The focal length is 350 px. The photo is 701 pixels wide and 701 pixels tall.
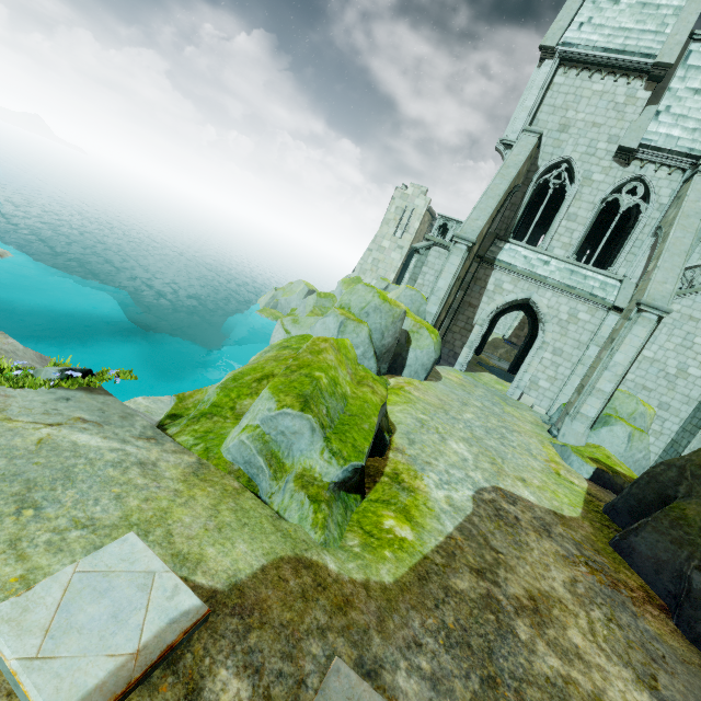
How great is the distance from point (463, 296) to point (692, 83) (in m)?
13.5

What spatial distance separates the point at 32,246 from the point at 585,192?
256 feet

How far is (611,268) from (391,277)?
2925 centimetres

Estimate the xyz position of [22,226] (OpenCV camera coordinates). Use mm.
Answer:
(-71482, -27089, 76375)

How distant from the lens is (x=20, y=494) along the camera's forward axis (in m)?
3.15

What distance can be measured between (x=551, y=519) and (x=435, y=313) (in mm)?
9395

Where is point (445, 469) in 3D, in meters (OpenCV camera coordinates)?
(2.01, 2.52, 7.43)

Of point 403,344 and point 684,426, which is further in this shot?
point 684,426

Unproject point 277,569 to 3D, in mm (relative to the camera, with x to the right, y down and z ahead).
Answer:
(-737, 2210, 3545)

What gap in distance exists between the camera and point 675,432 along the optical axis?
16.4 m

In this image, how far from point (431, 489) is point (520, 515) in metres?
2.01

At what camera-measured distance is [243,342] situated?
39.3 m

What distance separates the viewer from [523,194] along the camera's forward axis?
58.4ft

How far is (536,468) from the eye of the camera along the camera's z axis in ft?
31.7

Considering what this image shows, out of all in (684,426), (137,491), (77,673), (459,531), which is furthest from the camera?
(684,426)

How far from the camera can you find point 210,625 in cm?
279

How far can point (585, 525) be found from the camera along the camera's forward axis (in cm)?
761

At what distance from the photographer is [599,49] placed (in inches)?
619

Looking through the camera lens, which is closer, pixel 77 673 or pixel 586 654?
pixel 77 673

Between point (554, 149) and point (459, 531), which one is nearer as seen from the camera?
point (459, 531)

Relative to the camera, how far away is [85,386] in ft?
16.8

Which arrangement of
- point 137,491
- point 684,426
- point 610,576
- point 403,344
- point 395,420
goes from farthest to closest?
1. point 684,426
2. point 403,344
3. point 395,420
4. point 610,576
5. point 137,491

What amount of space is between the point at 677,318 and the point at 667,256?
17.2 feet
